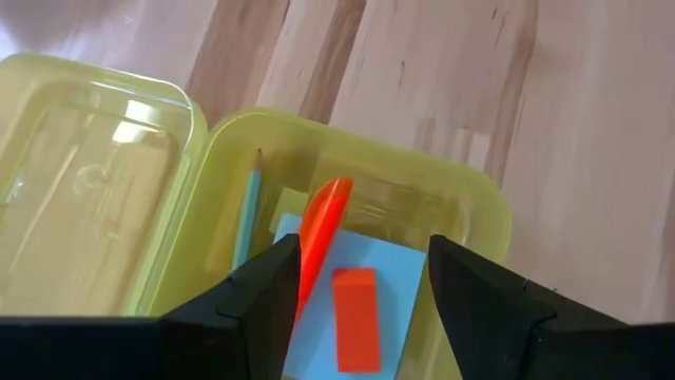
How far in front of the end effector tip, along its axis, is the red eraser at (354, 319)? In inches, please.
1.6 in.
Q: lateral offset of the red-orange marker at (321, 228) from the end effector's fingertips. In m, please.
0.019 m left.
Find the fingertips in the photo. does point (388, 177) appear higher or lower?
Higher.
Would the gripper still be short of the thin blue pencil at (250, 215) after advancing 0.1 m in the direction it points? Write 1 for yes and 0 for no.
0
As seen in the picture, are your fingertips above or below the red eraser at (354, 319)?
Above.
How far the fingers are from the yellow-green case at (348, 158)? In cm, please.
9.3 cm.
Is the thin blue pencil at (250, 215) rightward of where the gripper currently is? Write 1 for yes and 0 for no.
0
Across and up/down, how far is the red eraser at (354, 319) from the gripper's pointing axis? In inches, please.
0.1 in left; 2.4 in down.
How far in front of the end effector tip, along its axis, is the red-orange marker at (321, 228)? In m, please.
0.056 m.
